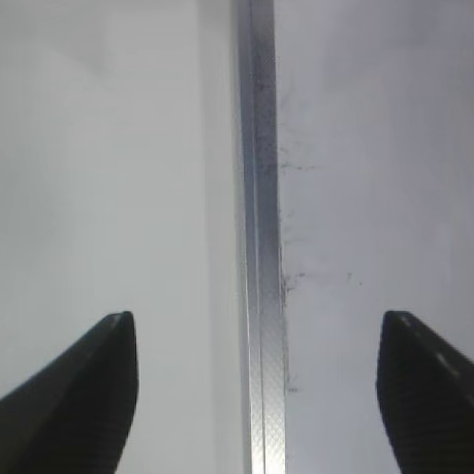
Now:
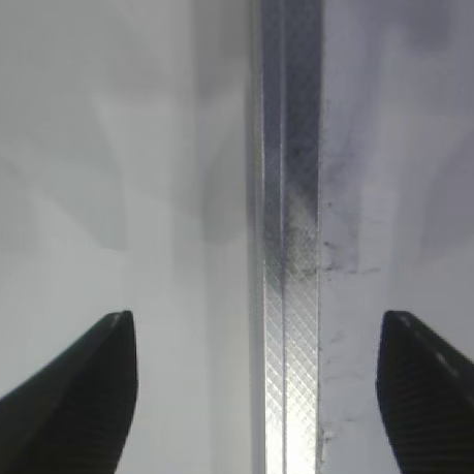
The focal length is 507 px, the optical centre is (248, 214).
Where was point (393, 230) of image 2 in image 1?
[327, 149]
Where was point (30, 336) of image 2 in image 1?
[89, 218]
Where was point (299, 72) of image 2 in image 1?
[261, 45]
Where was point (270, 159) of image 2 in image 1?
[244, 100]
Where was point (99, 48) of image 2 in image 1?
[139, 30]
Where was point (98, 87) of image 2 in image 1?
[138, 54]
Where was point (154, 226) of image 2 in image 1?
[171, 144]
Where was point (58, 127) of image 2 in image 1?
[113, 78]
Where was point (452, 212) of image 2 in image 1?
[365, 137]
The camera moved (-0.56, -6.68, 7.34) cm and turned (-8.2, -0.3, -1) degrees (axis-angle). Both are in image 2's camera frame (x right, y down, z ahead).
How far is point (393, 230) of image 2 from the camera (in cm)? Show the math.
Match in image 1: (327, 149)
Lens distortion: small
Corrected for the turn = (327, 149) rotated by (8.2, 0.3, 1) degrees = (334, 75)
Shift in y = 75 - 230 = -155 px
Pixels from centre = 75 - 214 = -139 px
Depth = (focal length * move down - pixels from centre * move ahead) / shift = (507 * (-6.68) - (-139) * 7.34) / (-155) = (-3386.76 - (-1020.26)) / (-155) = -2366.5 / (-155) = 15.3 cm
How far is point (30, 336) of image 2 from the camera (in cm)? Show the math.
Match in image 1: (89, 218)
Lens distortion: small
Corrected for the turn = (89, 218) rotated by (8.2, 0.3, 1) degrees = (91, 142)
Shift in y = 142 - 336 = -194 px
Pixels from centre = 142 - 214 = -72 px
Depth = (focal length * move down - pixels from centre * move ahead) / shift = (507 * (-6.68) - (-72) * 7.34) / (-194) = (-3386.76 - (-528.48)) / (-194) = -2858.28 / (-194) = 14.7 cm
